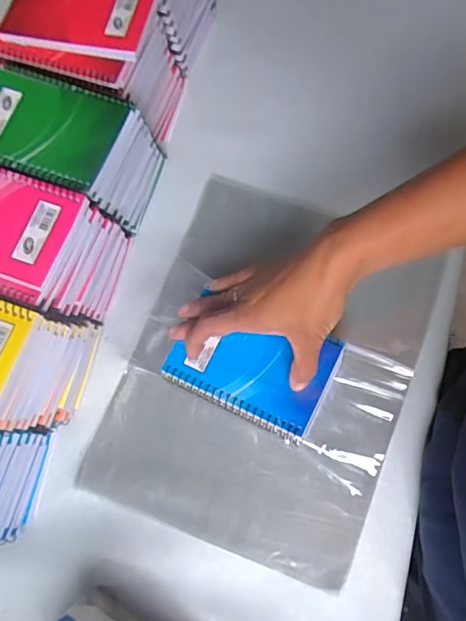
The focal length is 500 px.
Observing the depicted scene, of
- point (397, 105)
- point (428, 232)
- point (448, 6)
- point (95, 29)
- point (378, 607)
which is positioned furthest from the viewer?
point (397, 105)

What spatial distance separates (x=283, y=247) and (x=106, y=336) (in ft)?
0.635

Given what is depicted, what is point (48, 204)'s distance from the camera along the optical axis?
41.0 centimetres

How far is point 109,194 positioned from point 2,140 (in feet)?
0.294

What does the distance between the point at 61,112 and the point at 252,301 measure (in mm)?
229

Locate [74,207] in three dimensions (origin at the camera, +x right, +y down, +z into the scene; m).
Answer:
(-0.120, -0.078, 0.408)

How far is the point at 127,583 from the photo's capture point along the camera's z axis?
419 mm

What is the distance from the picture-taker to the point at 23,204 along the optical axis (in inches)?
16.30

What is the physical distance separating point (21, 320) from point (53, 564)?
0.218 meters

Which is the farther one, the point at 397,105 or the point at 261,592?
the point at 397,105

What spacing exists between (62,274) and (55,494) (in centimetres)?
19.8

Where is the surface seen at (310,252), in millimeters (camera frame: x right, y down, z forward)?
(55, -39, 342)

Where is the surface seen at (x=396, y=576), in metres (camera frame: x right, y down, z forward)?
(0.137, 0.222, 0.386)

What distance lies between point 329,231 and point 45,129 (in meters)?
0.255

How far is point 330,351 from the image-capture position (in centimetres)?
40.3

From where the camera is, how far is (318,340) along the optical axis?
0.364m

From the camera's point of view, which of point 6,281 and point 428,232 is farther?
point 6,281

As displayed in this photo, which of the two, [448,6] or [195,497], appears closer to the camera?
[195,497]

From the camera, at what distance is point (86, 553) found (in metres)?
0.431

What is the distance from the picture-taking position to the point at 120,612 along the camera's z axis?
40.8 centimetres

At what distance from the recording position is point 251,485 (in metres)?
0.431

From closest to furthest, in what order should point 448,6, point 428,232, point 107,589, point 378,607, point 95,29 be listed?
point 428,232
point 378,607
point 107,589
point 95,29
point 448,6

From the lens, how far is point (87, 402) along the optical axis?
479mm
